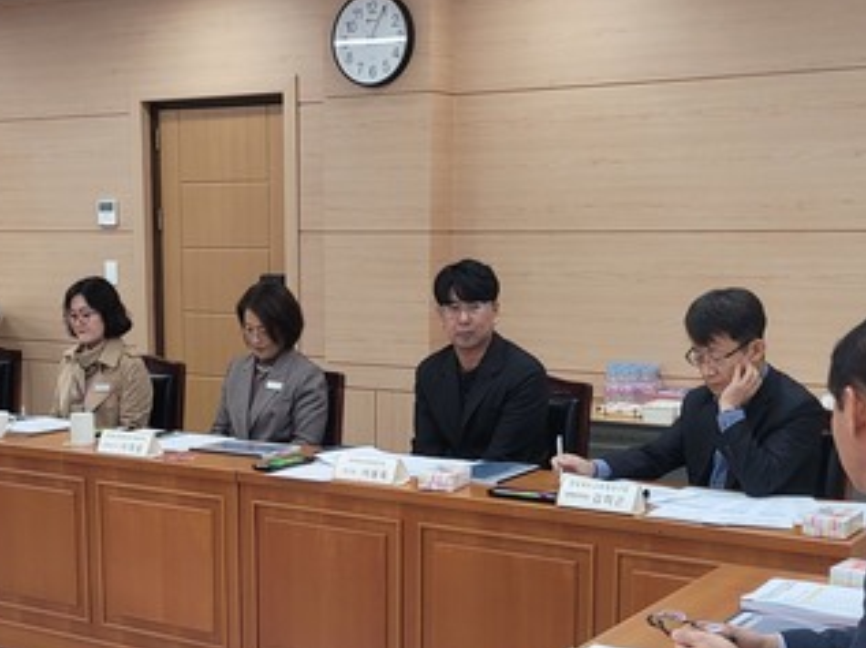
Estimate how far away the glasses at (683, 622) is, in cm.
230.5
